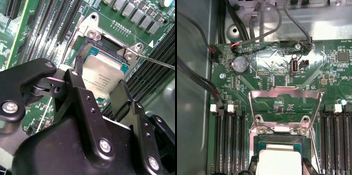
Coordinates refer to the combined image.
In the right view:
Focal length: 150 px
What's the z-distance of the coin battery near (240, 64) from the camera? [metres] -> 0.172 metres
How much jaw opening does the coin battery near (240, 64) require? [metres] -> 0.020 metres
